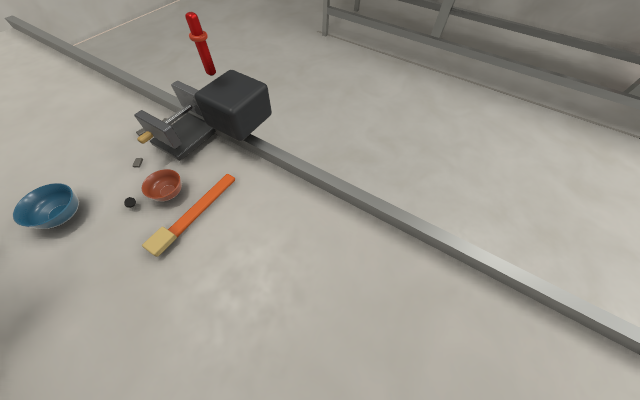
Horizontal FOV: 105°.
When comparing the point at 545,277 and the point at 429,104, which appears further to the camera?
the point at 429,104

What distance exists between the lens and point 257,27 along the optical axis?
2.898 m

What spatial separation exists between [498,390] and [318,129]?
1.852m

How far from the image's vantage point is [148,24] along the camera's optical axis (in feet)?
9.405

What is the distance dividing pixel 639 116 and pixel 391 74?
86.72 inches

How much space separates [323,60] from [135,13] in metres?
2.344

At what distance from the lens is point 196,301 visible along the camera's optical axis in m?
0.488

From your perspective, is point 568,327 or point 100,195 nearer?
point 568,327

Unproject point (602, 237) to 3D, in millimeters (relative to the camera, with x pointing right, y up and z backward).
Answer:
(1772, -235, -1565)

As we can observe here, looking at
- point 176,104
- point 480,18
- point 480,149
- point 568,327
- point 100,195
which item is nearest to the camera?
point 568,327

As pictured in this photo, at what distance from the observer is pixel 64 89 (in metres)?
0.826

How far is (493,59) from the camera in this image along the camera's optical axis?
7.109 ft

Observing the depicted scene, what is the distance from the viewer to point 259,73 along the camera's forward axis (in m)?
2.409

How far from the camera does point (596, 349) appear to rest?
18.22 inches

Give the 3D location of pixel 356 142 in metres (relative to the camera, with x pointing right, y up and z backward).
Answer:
(0.285, 0.449, -1.949)

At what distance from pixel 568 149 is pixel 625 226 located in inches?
26.54

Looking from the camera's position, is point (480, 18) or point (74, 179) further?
point (480, 18)

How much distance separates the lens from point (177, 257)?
0.534 meters

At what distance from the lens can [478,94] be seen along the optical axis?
7.624 ft

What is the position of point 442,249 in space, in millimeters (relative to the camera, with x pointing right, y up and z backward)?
(270, -109, -550)

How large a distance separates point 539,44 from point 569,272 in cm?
283.8

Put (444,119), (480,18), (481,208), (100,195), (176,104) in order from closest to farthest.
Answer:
(100,195)
(176,104)
(481,208)
(444,119)
(480,18)

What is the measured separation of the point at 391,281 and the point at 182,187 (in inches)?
21.54
